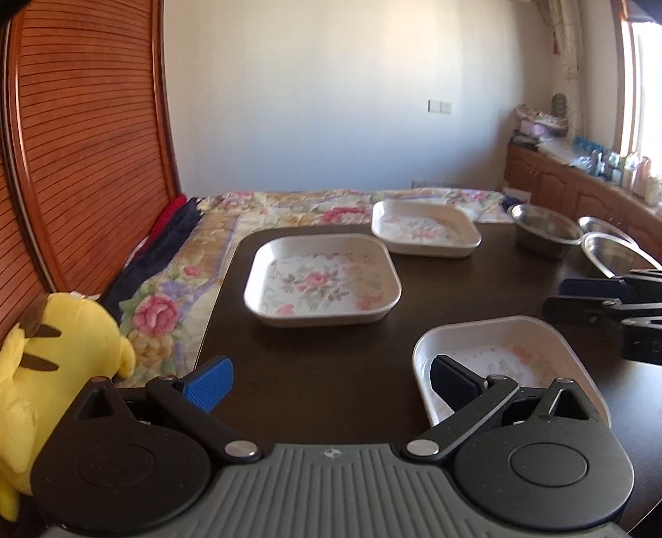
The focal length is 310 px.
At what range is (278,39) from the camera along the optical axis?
4.645 feet

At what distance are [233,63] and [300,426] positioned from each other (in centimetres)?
207.2

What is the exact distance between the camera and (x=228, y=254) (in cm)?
88.0

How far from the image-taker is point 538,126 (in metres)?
1.510

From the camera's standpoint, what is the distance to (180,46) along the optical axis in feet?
4.388

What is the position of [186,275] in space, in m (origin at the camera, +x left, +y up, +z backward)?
(0.389, 0.043, -0.748)

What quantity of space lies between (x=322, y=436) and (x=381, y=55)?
81.88 inches

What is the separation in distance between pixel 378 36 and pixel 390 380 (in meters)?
2.065

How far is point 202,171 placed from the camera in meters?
1.870

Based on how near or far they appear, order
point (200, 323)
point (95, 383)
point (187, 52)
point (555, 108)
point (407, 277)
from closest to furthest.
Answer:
point (95, 383) → point (407, 277) → point (200, 323) → point (187, 52) → point (555, 108)

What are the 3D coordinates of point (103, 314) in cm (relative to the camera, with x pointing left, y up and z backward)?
(42.7, -4.2, -45.5)

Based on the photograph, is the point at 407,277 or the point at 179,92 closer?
the point at 407,277

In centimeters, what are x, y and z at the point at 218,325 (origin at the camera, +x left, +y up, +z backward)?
(11.4, -3.3, -28.8)

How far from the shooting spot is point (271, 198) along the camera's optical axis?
131.8cm

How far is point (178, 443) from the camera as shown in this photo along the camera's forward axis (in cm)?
5.8

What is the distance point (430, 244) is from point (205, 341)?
0.276m

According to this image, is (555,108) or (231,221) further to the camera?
(555,108)

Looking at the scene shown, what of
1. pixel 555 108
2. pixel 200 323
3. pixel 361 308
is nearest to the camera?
pixel 361 308

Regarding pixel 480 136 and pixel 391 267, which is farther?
pixel 480 136

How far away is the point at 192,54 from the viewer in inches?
54.68

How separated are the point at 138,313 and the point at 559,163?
2.074 m

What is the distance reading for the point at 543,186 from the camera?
5.098 feet

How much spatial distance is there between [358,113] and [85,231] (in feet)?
5.627
